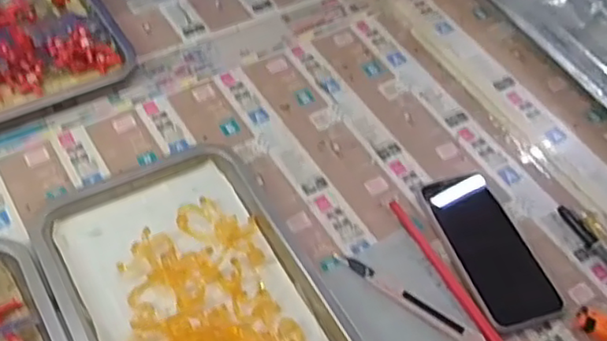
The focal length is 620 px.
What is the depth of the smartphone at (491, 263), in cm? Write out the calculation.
Opposite edges: (442, 180), (536, 324)
Actual span parallel to the image plane ~ 16.3 cm
Apparent span = sqrt((536 - 442)**2 + (324 - 180)**2) = 172 px
Distance = focal length * actual span / apparent span = 620 * 16.3 / 172 = 58.8 cm
